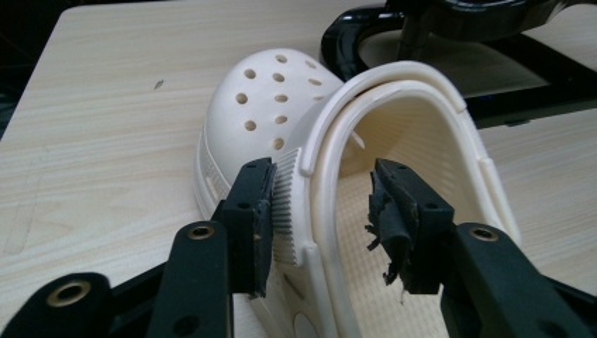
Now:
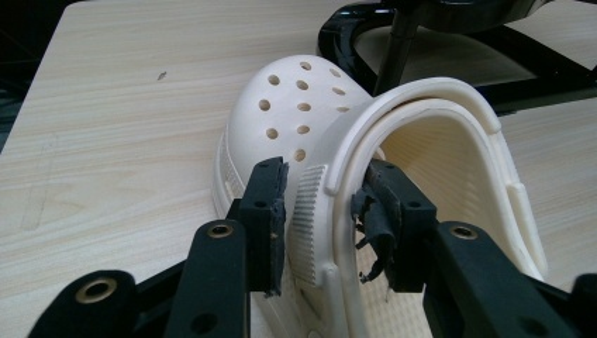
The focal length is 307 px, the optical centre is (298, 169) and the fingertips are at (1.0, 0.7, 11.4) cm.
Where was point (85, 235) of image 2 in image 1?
[73, 260]
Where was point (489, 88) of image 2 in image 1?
[500, 95]
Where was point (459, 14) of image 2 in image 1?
[472, 22]
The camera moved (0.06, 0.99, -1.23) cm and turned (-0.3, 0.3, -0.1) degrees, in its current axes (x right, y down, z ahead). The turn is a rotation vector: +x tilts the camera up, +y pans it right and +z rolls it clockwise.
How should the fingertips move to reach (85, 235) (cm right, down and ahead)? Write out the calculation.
Same point in image 1: (73, 260)
Lens distortion: small
With the camera's turn undone = (73, 260) rotated by (0.3, -0.3, 0.1) degrees = (71, 258)
Shift in y = 258 - 235 = 23 px
Pixels from centre = 258 - 169 = 89 px
Depth = (focal length * move down - pixels from centre * move ahead) / shift = (307 * 0.99 - 89 * (-1.23)) / 23 = (303.93 - (-109.47)) / 23 = 413.4 / 23 = 18.0 cm
Right of the camera: about -12.7 cm
Down from the camera: about 4.0 cm
From the fingertips = (right, down, depth) - fingertips = (-12.7, 4.0, 18.0) - (1.0, 0.7, 11.4) = (-13.7, 3.3, 6.6) cm
Between the fingers? no
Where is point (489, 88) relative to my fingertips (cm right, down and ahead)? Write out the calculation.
Same point in image 1: (500, 95)
Lens distortion: small
With the camera's turn undone = (500, 95) rotated by (0.3, -0.3, 0.1) degrees = (498, 94)
Shift in x = 498 - 489 = 9 px, too small to triangulate
Depth by eye: about 28.7 cm
Right of the camera: about 18.0 cm
Down from the camera: about -7.7 cm
From the fingertips = (right, down, depth) - fingertips = (18.0, -7.7, 28.7) - (1.0, 0.7, 11.4) = (17.0, -8.4, 17.3) cm
Between the fingers? no
